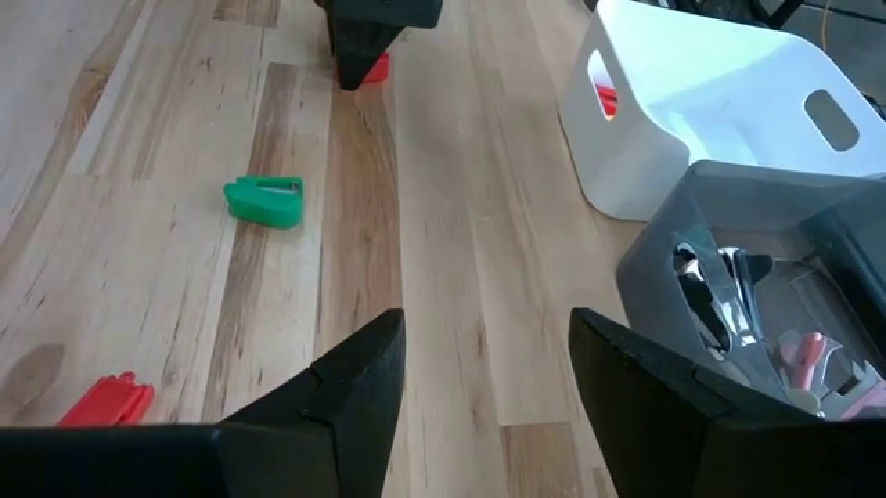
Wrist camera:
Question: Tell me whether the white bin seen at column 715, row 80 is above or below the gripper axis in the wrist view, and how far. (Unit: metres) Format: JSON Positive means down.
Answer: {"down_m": -0.058}

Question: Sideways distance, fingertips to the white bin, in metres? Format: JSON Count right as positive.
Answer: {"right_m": 0.206}

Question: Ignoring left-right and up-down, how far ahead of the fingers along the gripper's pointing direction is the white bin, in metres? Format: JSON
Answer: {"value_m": 0.297}

